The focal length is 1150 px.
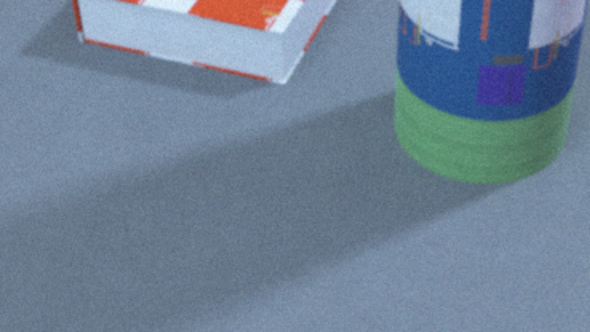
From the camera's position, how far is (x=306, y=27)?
633 mm

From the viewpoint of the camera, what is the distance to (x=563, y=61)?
0.52m

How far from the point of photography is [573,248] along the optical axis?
1.710ft

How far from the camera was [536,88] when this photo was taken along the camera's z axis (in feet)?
1.70

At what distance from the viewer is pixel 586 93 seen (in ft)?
1.98

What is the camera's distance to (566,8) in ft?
1.62
